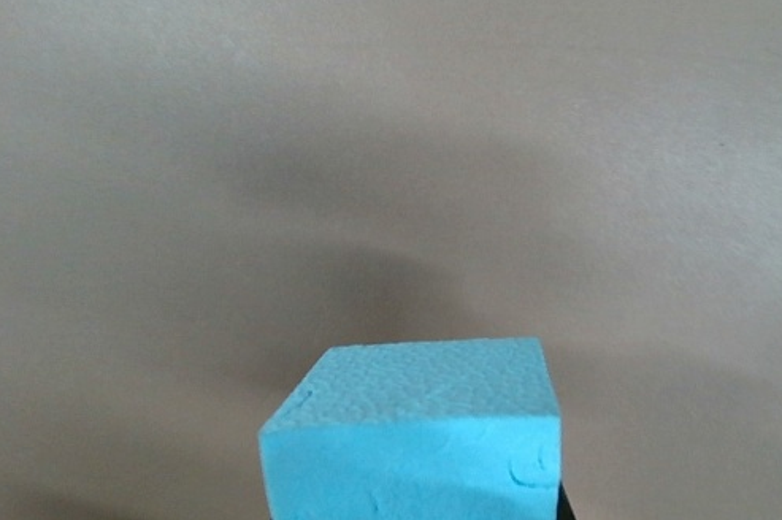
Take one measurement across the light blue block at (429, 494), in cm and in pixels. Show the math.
Actual size ≈ 5.4 cm
Endpoints: (268, 494), (555, 494)
Size in the image = 555 − 268 = 287 px
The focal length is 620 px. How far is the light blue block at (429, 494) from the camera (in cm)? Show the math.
Distance from the camera = focal length × actual size ÷ size in the image = 620 × 5.4 ÷ 287 = 11.7 cm
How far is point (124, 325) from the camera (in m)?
0.291
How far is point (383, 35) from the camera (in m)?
0.255
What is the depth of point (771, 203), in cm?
24.8
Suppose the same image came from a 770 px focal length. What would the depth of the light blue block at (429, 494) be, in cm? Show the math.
Distance from the camera = focal length × actual size ÷ size in the image = 770 × 5.4 ÷ 287 = 14.5 cm
